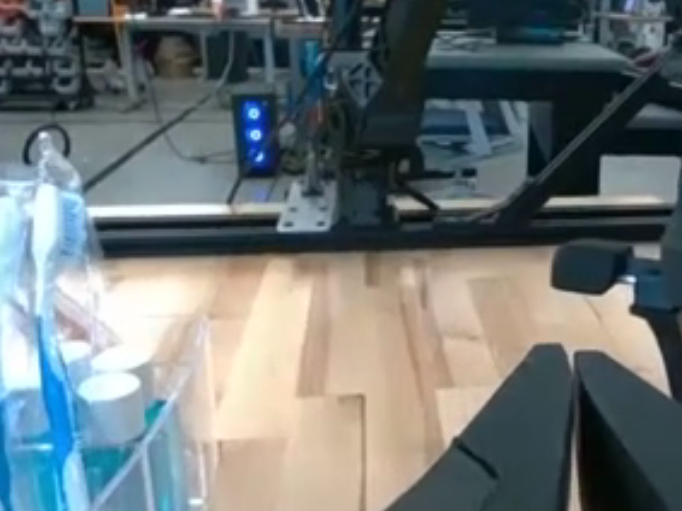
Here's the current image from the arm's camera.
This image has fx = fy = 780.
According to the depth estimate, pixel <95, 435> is 32.9 cm from the camera.
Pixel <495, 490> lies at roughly 6.5 cm from the camera.
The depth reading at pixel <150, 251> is 78.3 cm.
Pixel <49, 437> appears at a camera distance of 31.7 cm.
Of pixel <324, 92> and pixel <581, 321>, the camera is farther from pixel <324, 92>.
